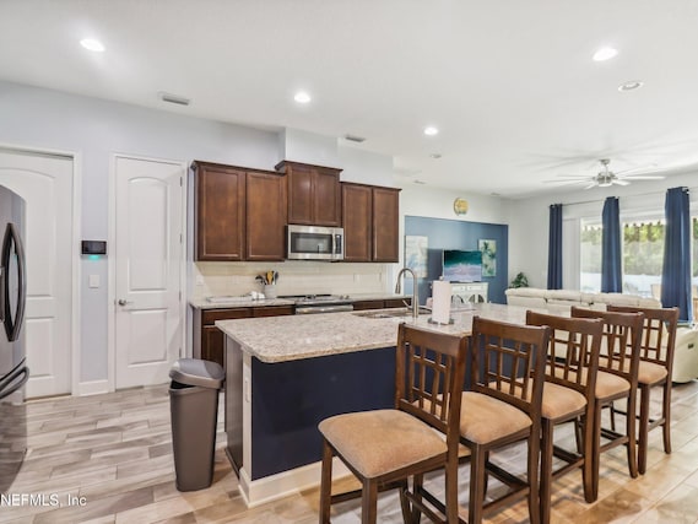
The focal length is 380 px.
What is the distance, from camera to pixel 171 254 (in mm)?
4030

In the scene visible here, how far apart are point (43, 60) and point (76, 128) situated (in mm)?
731

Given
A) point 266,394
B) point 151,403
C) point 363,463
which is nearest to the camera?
point 363,463

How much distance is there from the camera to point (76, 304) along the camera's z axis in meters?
3.59

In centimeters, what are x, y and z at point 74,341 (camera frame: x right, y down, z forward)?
(-265, 77, 359)

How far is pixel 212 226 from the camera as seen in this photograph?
4029mm

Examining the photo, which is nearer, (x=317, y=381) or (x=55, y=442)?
(x=317, y=381)

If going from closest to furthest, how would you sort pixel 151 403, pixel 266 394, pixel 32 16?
pixel 266 394, pixel 32 16, pixel 151 403

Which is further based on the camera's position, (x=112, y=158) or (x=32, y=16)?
(x=112, y=158)

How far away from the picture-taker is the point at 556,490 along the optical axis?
2.22m

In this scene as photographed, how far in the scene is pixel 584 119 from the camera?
4097 mm

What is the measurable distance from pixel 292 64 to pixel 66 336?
129 inches

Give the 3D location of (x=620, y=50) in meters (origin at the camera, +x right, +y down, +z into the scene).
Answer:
(1.97, -1.54, 2.77)

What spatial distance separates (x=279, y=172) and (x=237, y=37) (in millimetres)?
1853

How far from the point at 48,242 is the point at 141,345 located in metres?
1.31

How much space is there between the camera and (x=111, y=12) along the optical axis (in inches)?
93.4

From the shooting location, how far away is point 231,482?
2.23m

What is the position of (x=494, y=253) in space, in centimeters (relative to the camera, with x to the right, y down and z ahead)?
(336, -20, 873)

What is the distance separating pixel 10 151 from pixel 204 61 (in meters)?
2.07

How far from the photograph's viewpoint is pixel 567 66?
9.88 feet

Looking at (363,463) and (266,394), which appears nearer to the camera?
(363,463)

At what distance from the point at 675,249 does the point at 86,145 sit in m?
8.44

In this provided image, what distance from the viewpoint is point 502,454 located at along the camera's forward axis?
262 cm
